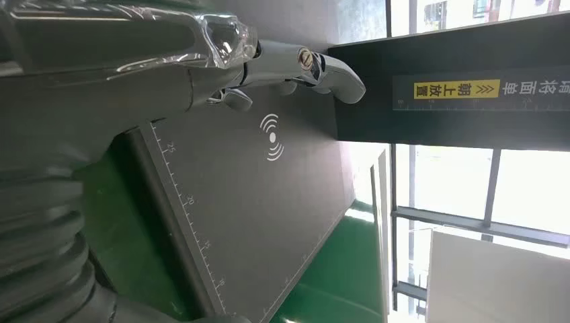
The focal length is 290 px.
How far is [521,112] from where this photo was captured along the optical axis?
338 millimetres

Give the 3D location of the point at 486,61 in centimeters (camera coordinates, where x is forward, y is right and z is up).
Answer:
(33.6, 23.4, 12.0)

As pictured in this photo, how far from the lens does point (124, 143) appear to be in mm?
205

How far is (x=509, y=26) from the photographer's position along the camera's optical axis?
0.313 meters

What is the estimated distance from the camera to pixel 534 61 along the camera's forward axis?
0.313 m

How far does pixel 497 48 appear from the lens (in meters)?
0.326

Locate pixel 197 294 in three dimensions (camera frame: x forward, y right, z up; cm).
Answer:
(26.5, -8.2, -12.0)

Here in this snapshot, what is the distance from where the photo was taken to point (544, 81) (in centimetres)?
31.5

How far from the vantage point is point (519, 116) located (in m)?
0.340

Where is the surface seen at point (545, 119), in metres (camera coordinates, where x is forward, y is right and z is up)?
(0.329, 0.297, 0.051)

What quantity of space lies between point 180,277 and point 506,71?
412mm

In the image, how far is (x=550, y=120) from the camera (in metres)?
0.326

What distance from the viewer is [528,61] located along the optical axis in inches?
12.42
